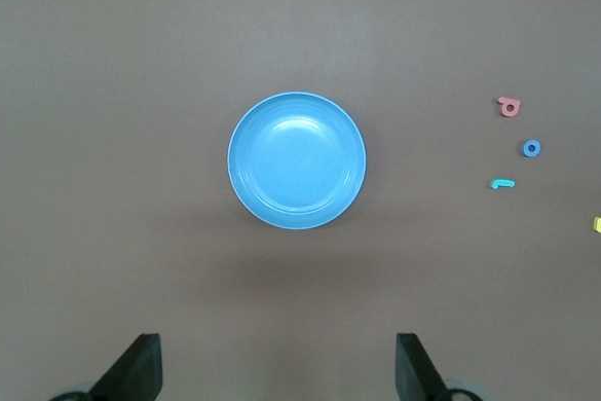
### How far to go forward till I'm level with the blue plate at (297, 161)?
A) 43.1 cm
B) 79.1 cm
A)

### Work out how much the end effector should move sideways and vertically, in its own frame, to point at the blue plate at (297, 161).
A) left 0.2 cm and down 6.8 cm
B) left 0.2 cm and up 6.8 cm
B)

